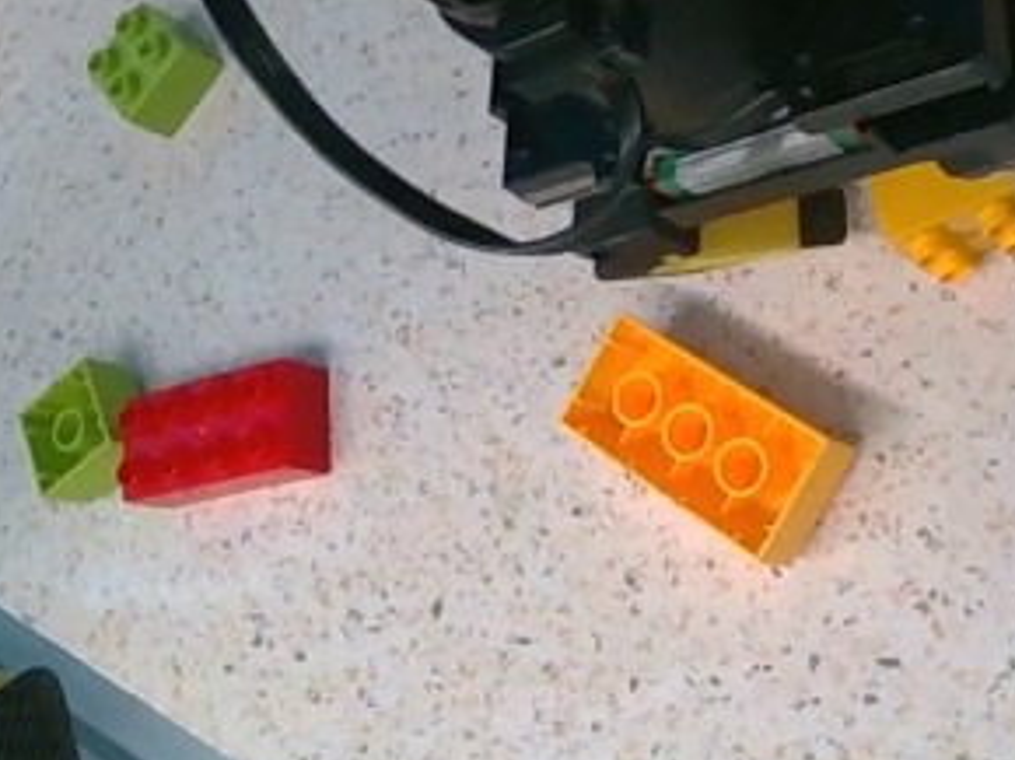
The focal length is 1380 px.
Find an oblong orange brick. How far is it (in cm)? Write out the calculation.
Position in the image: (712, 439)
Endpoints: (586, 373), (823, 514)
Apparent size = √((823 − 586)² + (514 − 373)²) = 276 px
True size ≈ 6.7 cm
Depth = focal length × true size / apparent size = 1380 × 6.7 / 276 = 33.5 cm
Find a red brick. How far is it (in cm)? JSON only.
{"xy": [229, 432], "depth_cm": 38.8}
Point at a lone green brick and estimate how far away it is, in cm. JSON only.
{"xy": [159, 68], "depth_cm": 44.4}
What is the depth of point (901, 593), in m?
0.307
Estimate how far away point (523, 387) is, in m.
0.368
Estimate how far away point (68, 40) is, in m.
0.500
